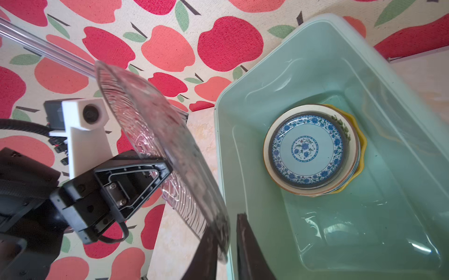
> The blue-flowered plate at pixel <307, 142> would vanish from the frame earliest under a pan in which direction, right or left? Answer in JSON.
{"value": "left"}
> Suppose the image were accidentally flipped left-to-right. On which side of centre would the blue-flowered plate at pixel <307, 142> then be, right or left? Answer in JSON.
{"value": "left"}
